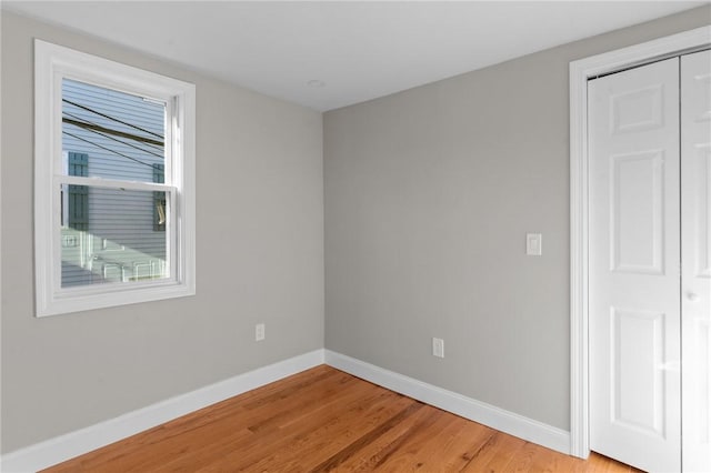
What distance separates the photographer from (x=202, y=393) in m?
2.75

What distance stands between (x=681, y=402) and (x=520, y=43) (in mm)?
2057

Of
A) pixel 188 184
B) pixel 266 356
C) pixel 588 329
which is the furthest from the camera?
pixel 266 356

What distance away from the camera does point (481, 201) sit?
2568 millimetres

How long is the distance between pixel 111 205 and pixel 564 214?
2720 millimetres

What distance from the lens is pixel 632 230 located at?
2.05m

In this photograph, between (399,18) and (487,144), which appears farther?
(487,144)

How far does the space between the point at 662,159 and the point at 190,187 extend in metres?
2.76

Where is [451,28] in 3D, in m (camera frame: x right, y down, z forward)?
(0.51, -1.10, 2.05)

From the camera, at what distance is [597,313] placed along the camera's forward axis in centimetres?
218

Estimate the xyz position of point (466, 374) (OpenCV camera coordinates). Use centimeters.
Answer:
(76, 95, 266)

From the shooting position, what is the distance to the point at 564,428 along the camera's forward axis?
2.23 m

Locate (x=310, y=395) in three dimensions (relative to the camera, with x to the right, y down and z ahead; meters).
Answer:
(-0.34, 1.21, 2.95)

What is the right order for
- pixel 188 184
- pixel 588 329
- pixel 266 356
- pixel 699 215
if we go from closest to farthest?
pixel 699 215
pixel 588 329
pixel 188 184
pixel 266 356

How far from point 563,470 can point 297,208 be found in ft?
8.43

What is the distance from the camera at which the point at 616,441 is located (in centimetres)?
212

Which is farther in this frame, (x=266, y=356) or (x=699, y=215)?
(x=266, y=356)

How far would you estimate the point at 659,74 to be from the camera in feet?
6.43

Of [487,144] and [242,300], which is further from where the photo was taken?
[242,300]

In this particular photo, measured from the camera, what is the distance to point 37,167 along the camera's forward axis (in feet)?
6.66

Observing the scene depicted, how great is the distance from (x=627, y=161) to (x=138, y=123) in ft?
9.60

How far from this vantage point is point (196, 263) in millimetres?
2709

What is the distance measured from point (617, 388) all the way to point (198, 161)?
2926 millimetres
